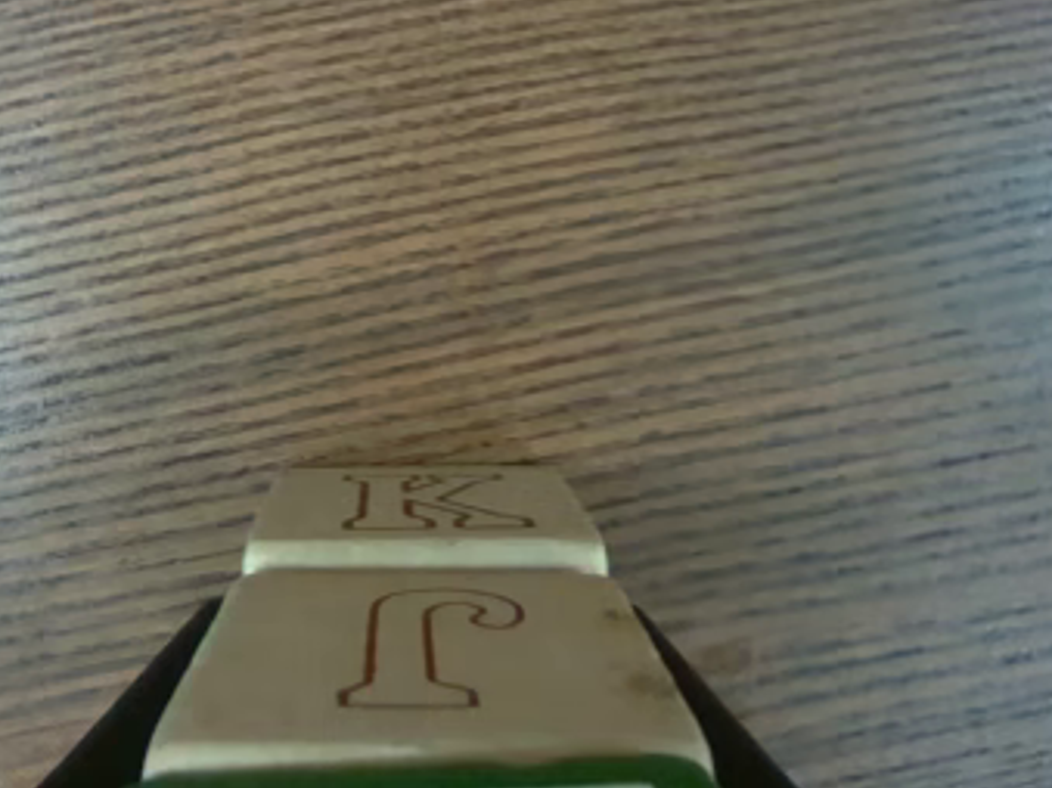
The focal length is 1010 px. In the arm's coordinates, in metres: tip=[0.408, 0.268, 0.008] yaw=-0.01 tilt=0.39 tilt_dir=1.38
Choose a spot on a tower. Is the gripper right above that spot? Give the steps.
Tower: at (426, 656)
Where the gripper would land: (416, 580)
Offset right in the image: about -0.001 m
Offset up in the image: about 0.009 m (measured in the arm's xy plane; from this camera angle, the point appears below the landing spot)
Image right, in the arm's axes = (cos(yaw), sin(yaw)) = (cos(-0.01), sin(-0.01)) = (1.000, -0.010)
Image up, in the arm's axes = (-sin(yaw), cos(yaw)) = (0.010, 1.000)
Move = offset right * image right + offset up * image up = -0.001 * (1.000, -0.010) + 0.009 * (0.010, 1.000) = (-0.001, 0.009) m
Goal = tip + move = (0.408, 0.268) + (-0.001, 0.009) = (0.407, 0.277) m
Distance to move = sqrt((-0.001)^2 + 0.009^2) = 0.009 m
Lined up (within 0.02 m)? 0.009 < 0.02, so yes
